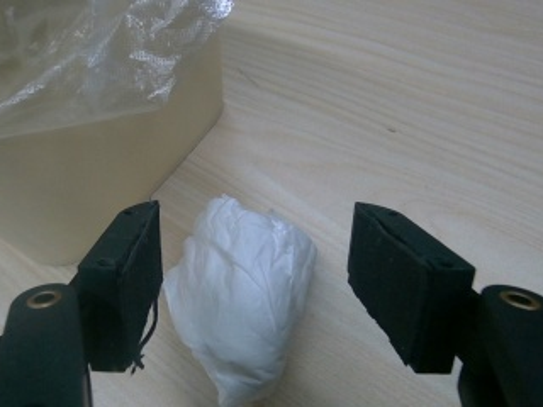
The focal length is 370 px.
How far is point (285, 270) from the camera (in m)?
0.125
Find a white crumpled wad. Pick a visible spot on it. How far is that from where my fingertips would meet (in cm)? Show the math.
Where the fingertips would meet: at (252, 224), depth ≈ 11.2 cm
White crumpled wad: at (243, 287), depth ≈ 12.0 cm
Ahead = object depth − fingertip depth = 12.0 − 11.2 = 0.8 cm
Right of the fingertips ≈ -0.2 cm
Down from the fingertips ≈ 2.1 cm
Straight-line distance = √(ahead² + right² + down²) = √(0.8² + (-0.2)² + 2.1²) = 2.3 cm
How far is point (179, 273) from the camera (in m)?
0.146
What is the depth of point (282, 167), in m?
0.191
